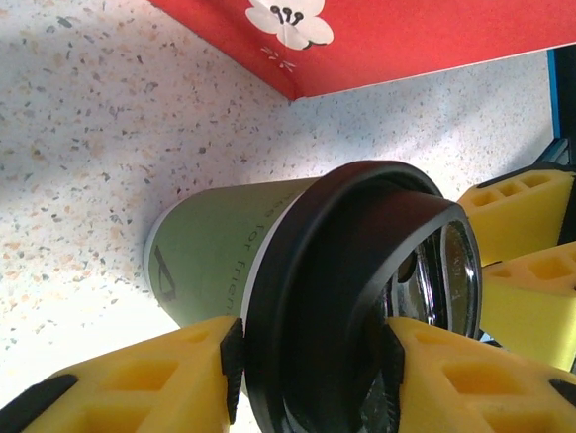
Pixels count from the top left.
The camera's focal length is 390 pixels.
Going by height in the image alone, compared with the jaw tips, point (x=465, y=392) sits lower.
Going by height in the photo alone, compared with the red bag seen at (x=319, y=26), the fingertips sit lower.
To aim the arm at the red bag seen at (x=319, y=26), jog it 3 millimetres right and 63 millimetres up.
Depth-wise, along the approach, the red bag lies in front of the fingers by 94 millimetres.
